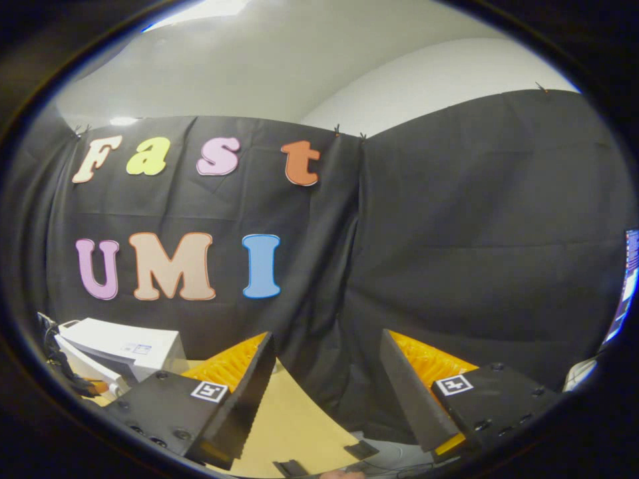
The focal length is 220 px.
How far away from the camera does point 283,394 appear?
0.536 meters

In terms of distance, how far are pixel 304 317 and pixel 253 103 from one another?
2517 millimetres

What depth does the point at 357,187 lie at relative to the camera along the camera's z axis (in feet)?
3.758

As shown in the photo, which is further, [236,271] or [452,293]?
[236,271]

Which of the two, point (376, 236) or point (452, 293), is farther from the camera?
point (376, 236)

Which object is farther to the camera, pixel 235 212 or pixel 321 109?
pixel 321 109

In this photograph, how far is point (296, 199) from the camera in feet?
3.421

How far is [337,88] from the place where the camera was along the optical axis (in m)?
1.691

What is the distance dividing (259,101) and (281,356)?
2.724 metres

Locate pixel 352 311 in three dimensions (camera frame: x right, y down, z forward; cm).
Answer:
(17.2, 42.8, 104.7)

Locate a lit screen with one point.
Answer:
(628,279)

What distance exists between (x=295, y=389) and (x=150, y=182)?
1.119m

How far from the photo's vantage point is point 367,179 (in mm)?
1116

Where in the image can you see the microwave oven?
(119, 346)

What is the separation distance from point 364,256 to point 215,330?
0.837m

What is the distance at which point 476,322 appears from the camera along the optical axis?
0.517 metres

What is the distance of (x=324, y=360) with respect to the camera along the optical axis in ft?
3.656

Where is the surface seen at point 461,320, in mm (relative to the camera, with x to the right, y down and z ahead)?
(492, 315, 568)

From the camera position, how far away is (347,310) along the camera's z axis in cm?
108.0
